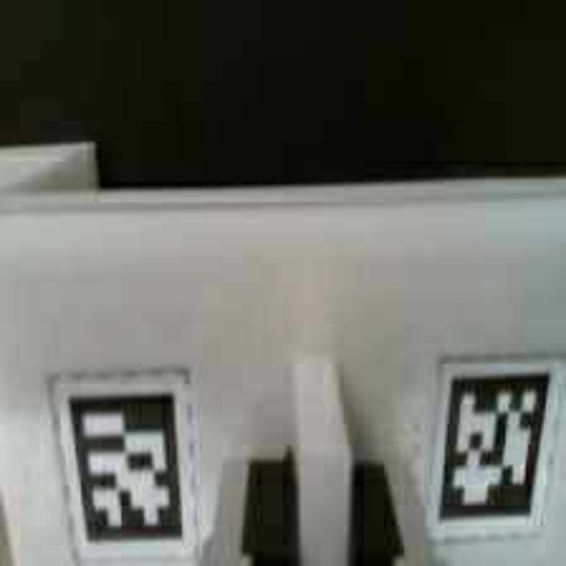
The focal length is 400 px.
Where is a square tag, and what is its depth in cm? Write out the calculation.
Position in the image: (125, 438)
Endpoints: (66, 470), (192, 462)
Size in pixels = sqrt((192 - 66)^2 + (470 - 462)^2) = 126 px
Actual size: about 3.5 cm
Distance = focal length * actual size / size in pixels = 400 * 3.5 / 126 = 11.1 cm
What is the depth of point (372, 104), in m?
0.130
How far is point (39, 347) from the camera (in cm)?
10.3
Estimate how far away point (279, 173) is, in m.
0.133
